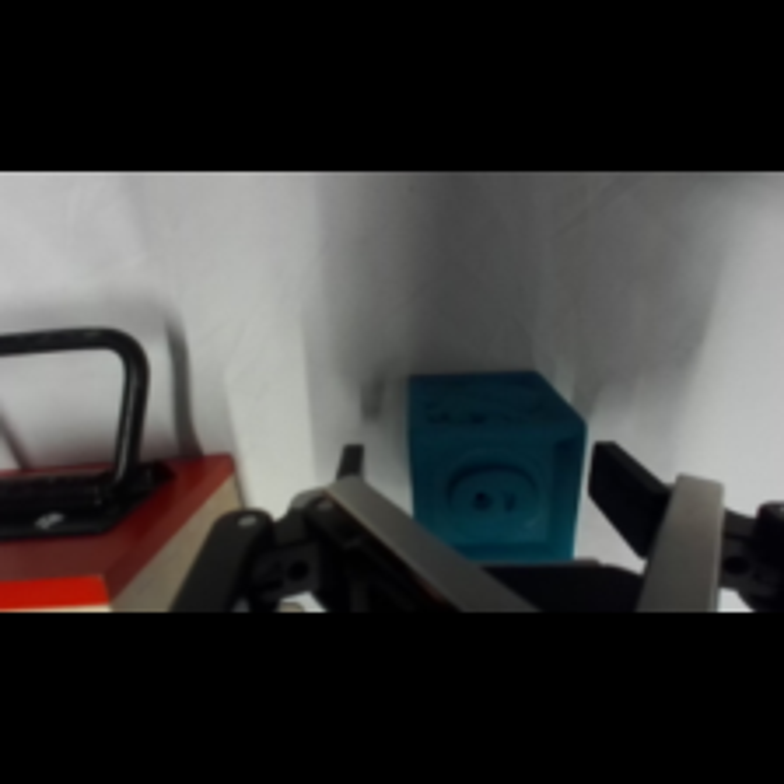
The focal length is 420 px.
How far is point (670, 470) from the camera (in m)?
0.179
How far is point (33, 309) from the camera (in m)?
0.167
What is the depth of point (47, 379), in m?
0.178
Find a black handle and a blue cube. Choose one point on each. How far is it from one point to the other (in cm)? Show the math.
Black handle: pixel (134, 362), depth ≈ 14.2 cm
Blue cube: pixel (495, 460), depth ≈ 13.4 cm
Gap across the image ≈ 12.3 cm
Depth gap = 14.2 - 13.4 = 0.8 cm
Distance = √(gap across the image² + depth gap²) = √(12.3² + 0.8²) = 12.3 cm
